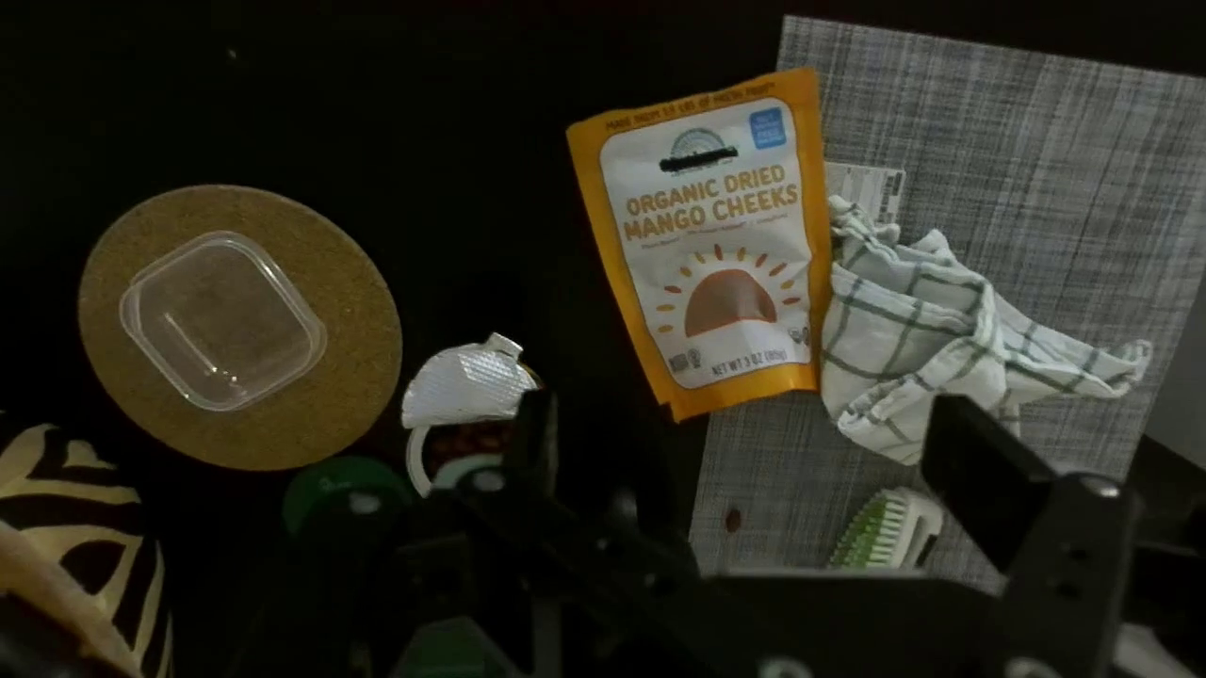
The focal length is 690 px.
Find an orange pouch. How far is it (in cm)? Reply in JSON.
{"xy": [697, 166], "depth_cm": 40.2}
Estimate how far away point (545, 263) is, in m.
0.425
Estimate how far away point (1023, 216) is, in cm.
44.1
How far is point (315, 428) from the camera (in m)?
0.442
